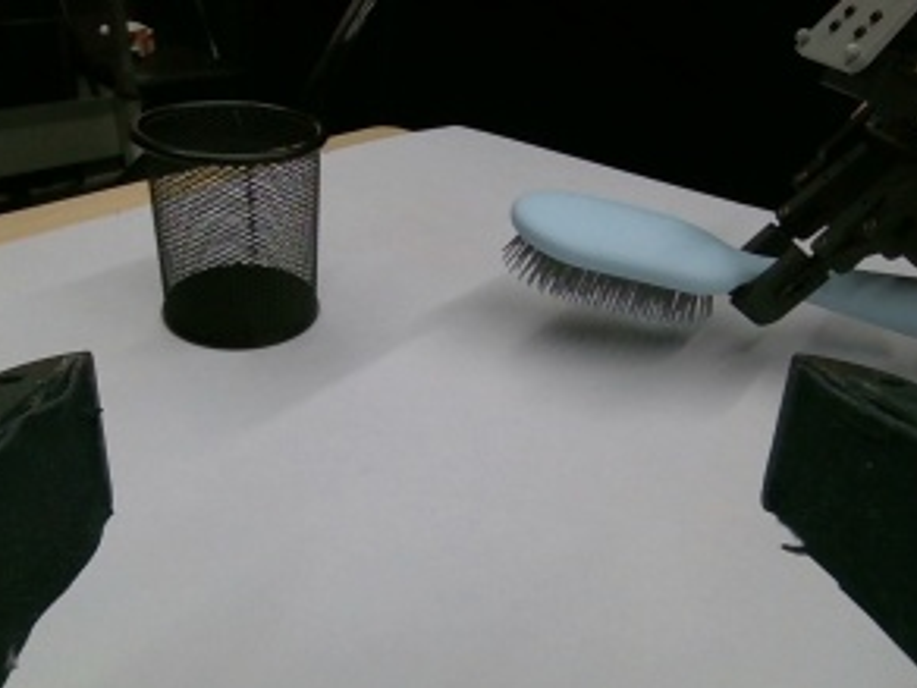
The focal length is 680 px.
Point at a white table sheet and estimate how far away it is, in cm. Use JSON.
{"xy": [441, 557], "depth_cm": 24.0}
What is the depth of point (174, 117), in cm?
33.1
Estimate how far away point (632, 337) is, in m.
0.376
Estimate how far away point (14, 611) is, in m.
0.071
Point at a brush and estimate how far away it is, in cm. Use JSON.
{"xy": [610, 256], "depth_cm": 32.6}
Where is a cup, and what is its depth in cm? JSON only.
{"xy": [237, 249], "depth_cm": 31.1}
